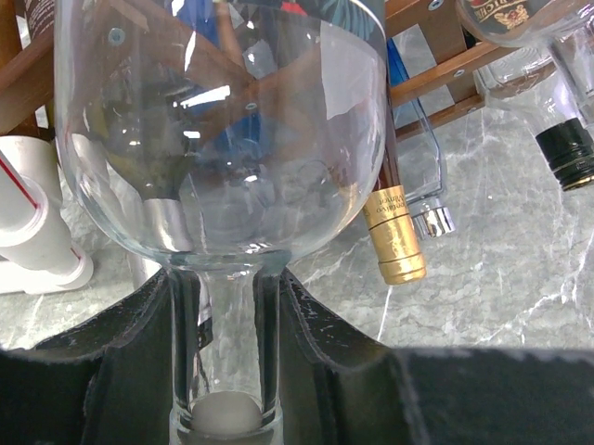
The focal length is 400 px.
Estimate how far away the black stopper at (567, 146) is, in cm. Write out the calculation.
True size ≈ 4.7 cm
Edge pixels: (556, 125), (588, 185)
Size in the image = √((588 - 556)² + (185 - 125)²) = 68 px
Distance from the camera = focal length × true size / size in the image = 400 × 4.7 / 68 = 27.6 cm
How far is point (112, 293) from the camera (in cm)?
33.6
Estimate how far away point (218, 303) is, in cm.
10.8
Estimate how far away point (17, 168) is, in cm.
19.0
